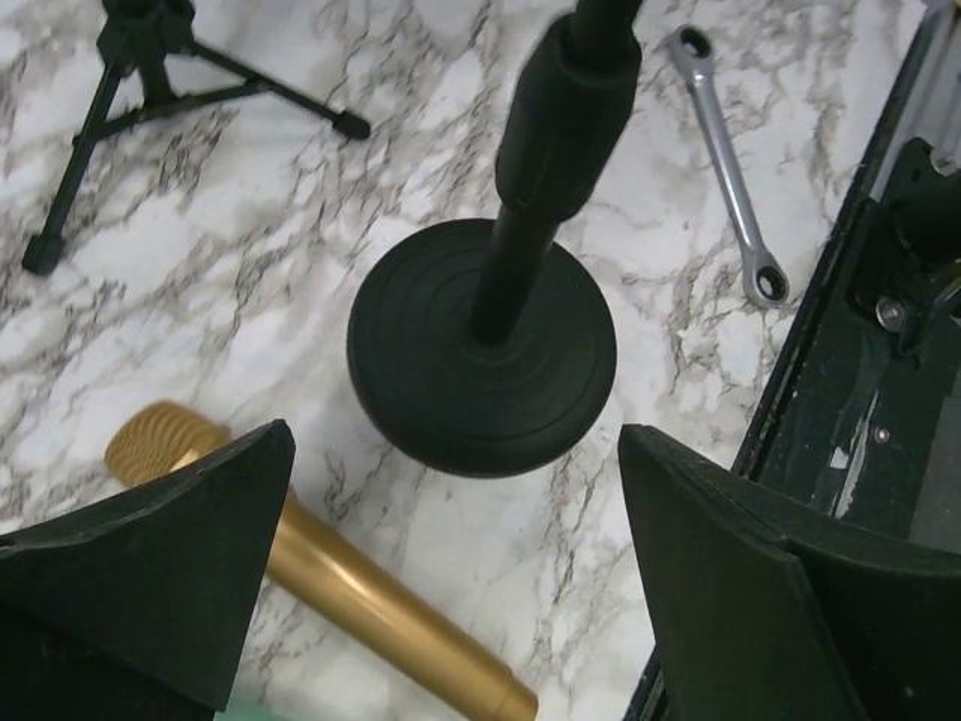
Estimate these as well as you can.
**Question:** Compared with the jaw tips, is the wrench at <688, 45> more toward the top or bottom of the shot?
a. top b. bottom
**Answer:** a

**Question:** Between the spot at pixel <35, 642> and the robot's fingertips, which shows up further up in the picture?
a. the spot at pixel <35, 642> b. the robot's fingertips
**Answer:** b

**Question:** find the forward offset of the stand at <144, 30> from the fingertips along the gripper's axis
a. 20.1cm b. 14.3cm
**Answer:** a

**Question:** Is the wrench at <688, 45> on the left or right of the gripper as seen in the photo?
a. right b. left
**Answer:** a

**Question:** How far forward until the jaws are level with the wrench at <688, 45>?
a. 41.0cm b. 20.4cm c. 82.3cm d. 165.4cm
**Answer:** a

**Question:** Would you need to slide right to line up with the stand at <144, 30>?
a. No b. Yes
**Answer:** a

